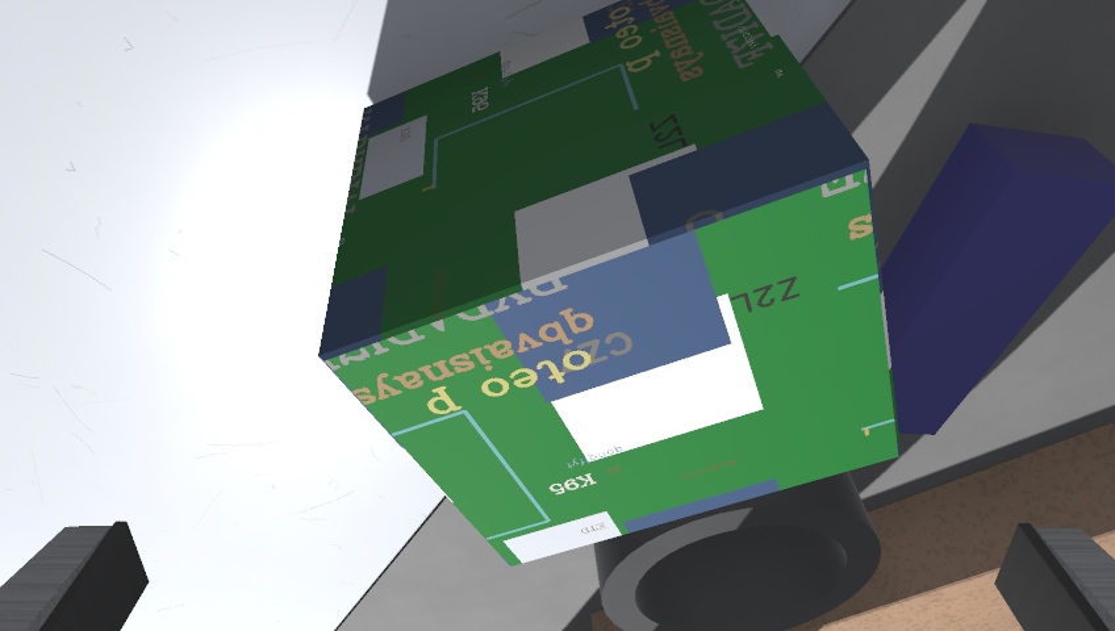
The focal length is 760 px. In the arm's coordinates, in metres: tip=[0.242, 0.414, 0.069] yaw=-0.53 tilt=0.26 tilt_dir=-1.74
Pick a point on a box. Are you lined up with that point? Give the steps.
Box: at (616, 278)
Where the gripper would land: (545, 325)
Error right in the picture ≈ 0.011 m
Error up in the picture ≈ 0.009 m
Picture right, in the arm's axes = (cos(yaw), sin(yaw)) = (cos(-0.53), sin(-0.53)) = (0.863, -0.506)
Picture up, in the arm's axes = (-sin(yaw), cos(yaw)) = (0.506, 0.863)
Move = error right × picture right + error up × picture up = 0.011 × (0.863, -0.506) + 0.009 × (0.506, 0.863) = (0.014, 0.002) m
Goal = tip + move = (0.242, 0.414) + (0.014, 0.002) = (0.256, 0.416) m
Length of the move = √(0.014² + 0.002²) = 0.014 m
Lined up (within 0.02 m)? 0.014 < 0.02, so yes
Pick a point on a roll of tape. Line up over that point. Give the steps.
Roll of tape: at (743, 563)
Where the gripper would land: (545, 325)
Error right in the picture ≈ 0.085 m
Error up in the picture ≈ -0.205 m
Picture right, in the arm's axes = (cos(yaw), sin(yaw)) = (cos(-0.53), sin(-0.53)) = (0.863, -0.506)
Picture up, in the arm's axes = (-sin(yaw), cos(yaw)) = (0.506, 0.863)
Move = error right × picture right + error up × picture up = 0.085 × (0.863, -0.506) + (-0.205) × (0.506, 0.863) = (-0.030, -0.220) m
Goal = tip + move = (0.242, 0.414) + (-0.030, -0.220) = (0.212, 0.194) m
Length of the move = √((-0.030)² + (-0.220)²) = 0.222 m
Lined up before moving (within 0.02 m)? 0.222 ≥ 0.02, so no
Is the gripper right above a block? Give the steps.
Block: at (985, 259)
Where the gripper would land: (545, 325)
Error right in the picture ≈ 0.125 m
Error up in the picture ≈ -0.045 m (as if seen from straight overhead; perspective puts the point's pixel above the landing spot)
Picture right, in the arm's axes = (cos(yaw), sin(yaw)) = (cos(-0.53), sin(-0.53)) = (0.863, -0.506)
Picture up, in the arm's axes = (-sin(yaw), cos(yaw)) = (0.506, 0.863)
Move = error right × picture right + error up × picture up = 0.125 × (0.863, -0.506) + (-0.045) × (0.506, 0.863) = (0.085, -0.102) m
Goal = tip + move = (0.242, 0.414) + (0.085, -0.102) = (0.327, 0.312) m
Length of the move = √(0.085² + (-0.102)²) = 0.133 m
Lined up (within 0.02 m)? 0.133 ≥ 0.02, so no
